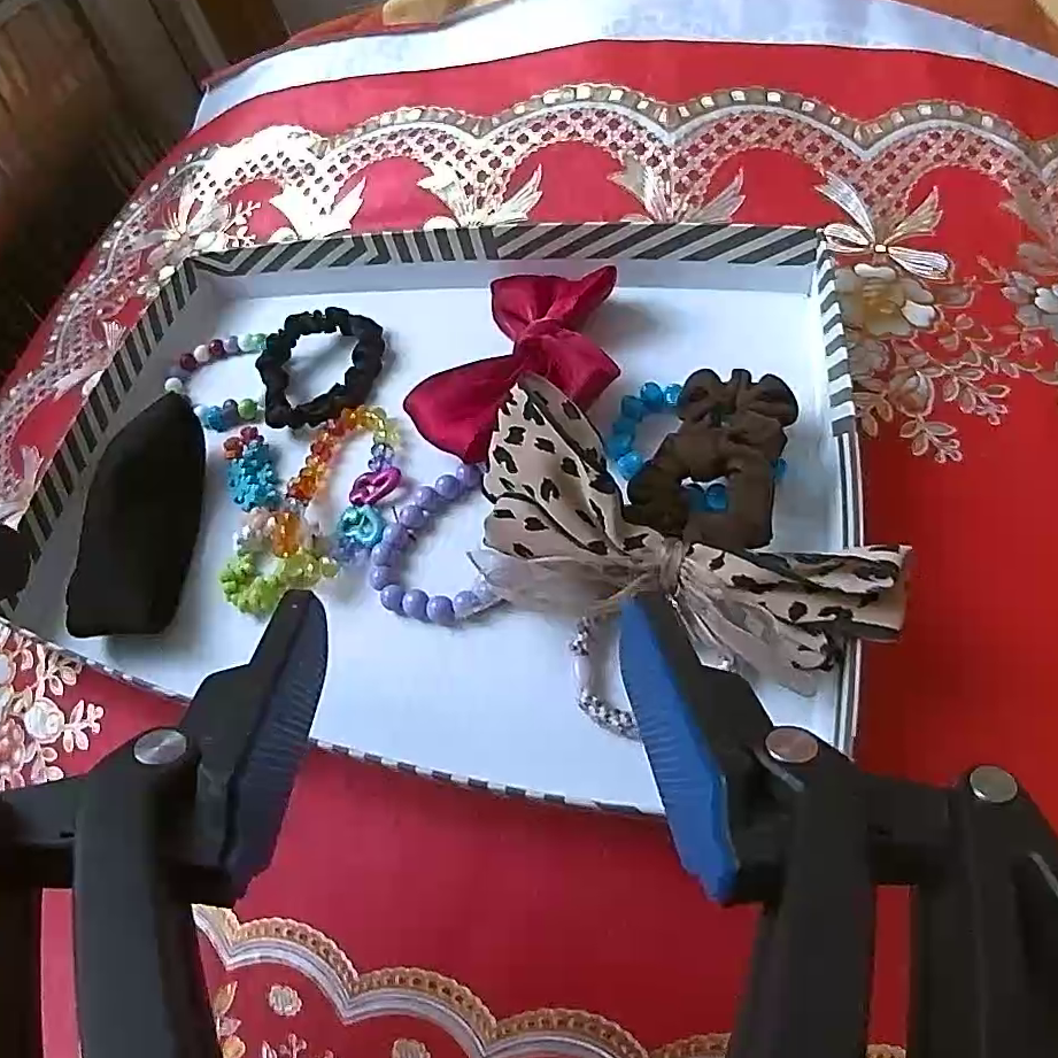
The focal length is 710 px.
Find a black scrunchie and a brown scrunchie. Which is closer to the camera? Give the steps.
Black scrunchie: pixel (318, 323), depth ≈ 33.2 cm
Brown scrunchie: pixel (733, 426), depth ≈ 22.2 cm
Comparison: 22.2 < 33.2
Answer: brown scrunchie
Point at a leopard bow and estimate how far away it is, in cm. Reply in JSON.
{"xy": [561, 540], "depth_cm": 21.3}
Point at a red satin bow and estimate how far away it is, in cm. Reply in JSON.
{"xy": [453, 406], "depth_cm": 27.0}
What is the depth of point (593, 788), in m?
0.190
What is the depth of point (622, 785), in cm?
18.9
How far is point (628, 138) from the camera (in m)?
0.349
